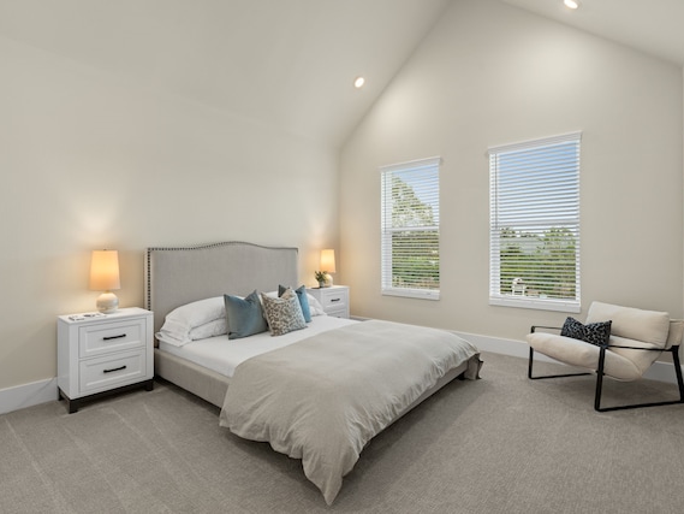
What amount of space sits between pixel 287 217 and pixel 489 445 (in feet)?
12.1

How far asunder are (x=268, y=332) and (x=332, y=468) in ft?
6.19

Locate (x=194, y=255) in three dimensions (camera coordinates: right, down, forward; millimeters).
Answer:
(-1546, -13, 4000)

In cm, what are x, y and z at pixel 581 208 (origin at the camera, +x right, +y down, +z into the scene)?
(245, -49, 401)

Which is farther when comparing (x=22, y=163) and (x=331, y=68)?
(x=331, y=68)

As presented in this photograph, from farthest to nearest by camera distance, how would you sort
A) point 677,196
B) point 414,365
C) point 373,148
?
1. point 373,148
2. point 677,196
3. point 414,365

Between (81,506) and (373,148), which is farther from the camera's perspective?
(373,148)

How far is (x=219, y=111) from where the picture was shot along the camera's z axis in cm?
436

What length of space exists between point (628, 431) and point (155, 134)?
15.3ft

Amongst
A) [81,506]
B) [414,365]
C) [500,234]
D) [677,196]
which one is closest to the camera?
[81,506]

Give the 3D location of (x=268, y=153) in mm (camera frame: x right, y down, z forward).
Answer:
(-946, -1331, 4946)

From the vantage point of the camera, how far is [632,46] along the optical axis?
3.64 m

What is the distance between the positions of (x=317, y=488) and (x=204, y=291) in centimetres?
258

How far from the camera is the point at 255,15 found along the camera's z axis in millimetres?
3692

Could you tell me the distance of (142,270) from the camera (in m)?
3.76

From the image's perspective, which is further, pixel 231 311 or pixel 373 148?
pixel 373 148

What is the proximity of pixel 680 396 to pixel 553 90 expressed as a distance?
3.07 m

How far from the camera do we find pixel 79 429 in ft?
8.75

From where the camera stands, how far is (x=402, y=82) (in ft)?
17.5

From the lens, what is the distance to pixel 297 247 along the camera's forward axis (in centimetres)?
538

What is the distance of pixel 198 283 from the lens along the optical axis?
4024 mm

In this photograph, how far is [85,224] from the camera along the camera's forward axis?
3.37m

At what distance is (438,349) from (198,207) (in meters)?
2.90
